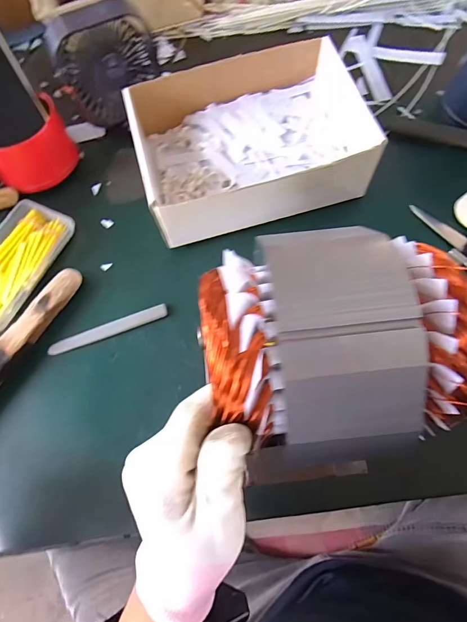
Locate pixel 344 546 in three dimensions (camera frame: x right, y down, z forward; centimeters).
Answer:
(15.6, 33.2, 50.6)

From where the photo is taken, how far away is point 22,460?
1.161ft

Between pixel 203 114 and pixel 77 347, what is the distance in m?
0.31

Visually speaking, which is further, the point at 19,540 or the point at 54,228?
the point at 54,228

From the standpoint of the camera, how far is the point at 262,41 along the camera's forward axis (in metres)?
0.55

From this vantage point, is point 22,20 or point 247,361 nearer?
point 247,361

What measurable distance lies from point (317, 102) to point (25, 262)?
0.39 metres

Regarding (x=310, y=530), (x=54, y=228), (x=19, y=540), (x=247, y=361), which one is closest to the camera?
(x=247, y=361)

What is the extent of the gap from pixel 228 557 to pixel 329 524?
14.98 inches

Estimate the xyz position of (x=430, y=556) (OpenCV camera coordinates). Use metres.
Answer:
(0.253, 0.315, 0.461)

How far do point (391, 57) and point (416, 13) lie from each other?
0.10 meters

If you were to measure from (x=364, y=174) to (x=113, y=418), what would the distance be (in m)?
0.37

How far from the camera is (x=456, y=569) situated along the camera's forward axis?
0.44 metres

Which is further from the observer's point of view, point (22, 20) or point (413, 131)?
point (22, 20)

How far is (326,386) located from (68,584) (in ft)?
1.56

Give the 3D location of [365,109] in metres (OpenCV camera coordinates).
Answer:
(0.135, -0.207, 0.368)

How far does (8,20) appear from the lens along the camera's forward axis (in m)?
0.55

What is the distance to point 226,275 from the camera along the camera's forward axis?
8.38 inches

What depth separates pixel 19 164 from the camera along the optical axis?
1.415ft

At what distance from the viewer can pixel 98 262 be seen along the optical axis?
0.42m

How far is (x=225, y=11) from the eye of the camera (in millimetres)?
534

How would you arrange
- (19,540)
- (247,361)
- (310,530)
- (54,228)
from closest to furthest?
(247,361), (19,540), (54,228), (310,530)

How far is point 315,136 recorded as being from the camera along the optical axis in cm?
42.5
